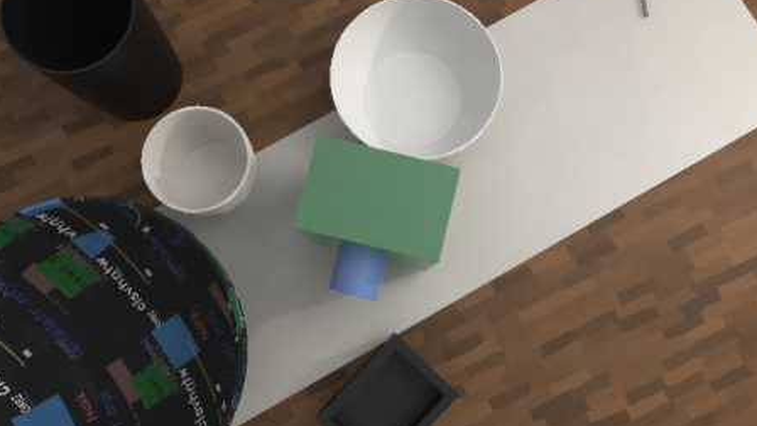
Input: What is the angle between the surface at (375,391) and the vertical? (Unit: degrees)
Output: 90
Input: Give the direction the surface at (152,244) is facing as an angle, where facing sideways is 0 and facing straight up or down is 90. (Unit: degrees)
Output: 47
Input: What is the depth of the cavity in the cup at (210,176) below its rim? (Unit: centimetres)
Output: 5
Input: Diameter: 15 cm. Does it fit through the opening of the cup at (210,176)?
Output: No
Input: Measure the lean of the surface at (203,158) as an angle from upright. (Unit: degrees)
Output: 89
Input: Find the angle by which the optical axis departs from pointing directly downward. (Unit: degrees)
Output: 10
